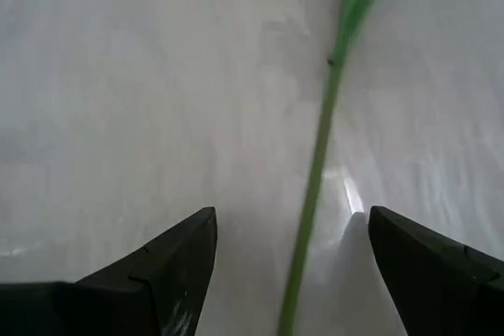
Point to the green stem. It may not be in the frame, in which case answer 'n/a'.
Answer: (317, 187)
